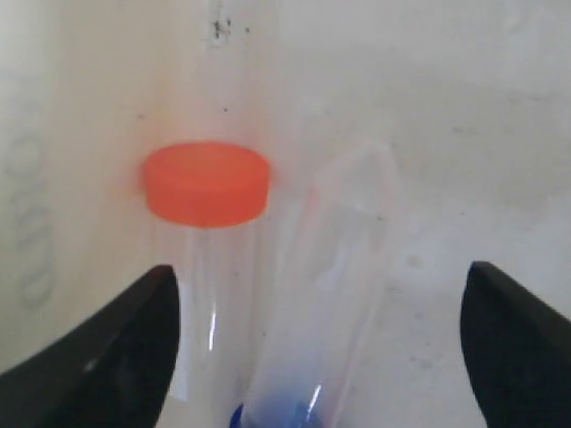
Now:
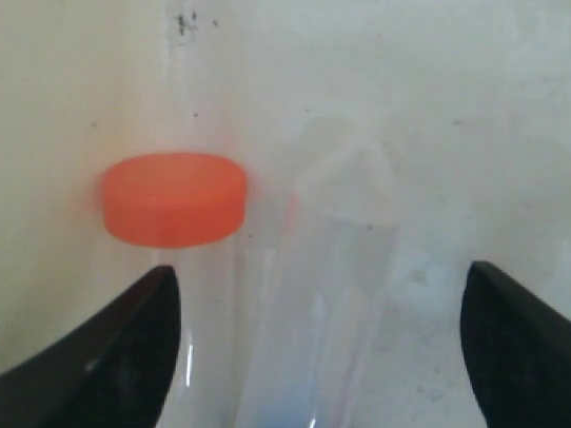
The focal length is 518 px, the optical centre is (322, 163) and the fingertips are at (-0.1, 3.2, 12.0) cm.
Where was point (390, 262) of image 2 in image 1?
[391, 248]
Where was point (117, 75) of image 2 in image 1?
[160, 72]
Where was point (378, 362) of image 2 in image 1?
[377, 334]
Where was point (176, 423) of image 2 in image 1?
[197, 382]
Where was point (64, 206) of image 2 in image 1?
[113, 185]
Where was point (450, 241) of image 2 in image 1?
[445, 232]
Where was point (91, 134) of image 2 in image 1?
[137, 124]
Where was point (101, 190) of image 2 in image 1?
[144, 173]
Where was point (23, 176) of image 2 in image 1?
[83, 159]
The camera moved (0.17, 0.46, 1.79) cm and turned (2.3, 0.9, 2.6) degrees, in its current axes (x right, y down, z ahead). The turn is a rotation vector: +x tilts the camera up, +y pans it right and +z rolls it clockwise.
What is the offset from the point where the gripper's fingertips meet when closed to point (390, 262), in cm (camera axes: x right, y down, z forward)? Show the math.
Match in image 1: (391, 248)
Lens distortion: small
With the camera's turn undone = (391, 248) rotated by (-2.3, -0.9, -2.6) degrees = (387, 266)
Shift in y = 266 - 262 = 4 px, too small to triangulate
Depth ~ 13.5 cm
Right of the camera = (x - centre x) * depth / focal length = (390 - 322) * 13.5 / 518 = 1.8 cm
Down from the camera = (y - centre y) * depth / focal length = (262 - 163) * 13.5 / 518 = 2.6 cm
Offset = (right, down, depth) - fingertips = (1.8, 2.6, 13.5) - (-0.1, 3.2, 12.0) = (1.9, -0.6, 1.5) cm
Would the fingertips close on that exact spot? no
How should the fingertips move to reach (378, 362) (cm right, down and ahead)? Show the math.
Match in image 1: (377, 334)
Lens distortion: small
With the camera's turn undone = (377, 334) rotated by (-2.3, -0.9, -2.6) degrees = (378, 355)
Shift in y = 355 - 362 = -7 px, too small to triangulate
Depth ~ 14.3 cm
Right of the camera = (x - centre x) * depth / focal length = (378 - 322) * 14.3 / 518 = 1.5 cm
Down from the camera = (y - centre y) * depth / focal length = (362 - 163) * 14.3 / 518 = 5.5 cm
Offset = (right, down, depth) - fingertips = (1.5, 5.5, 14.3) - (-0.1, 3.2, 12.0) = (1.6, 2.3, 2.3) cm
Would the fingertips close on that exact spot? no
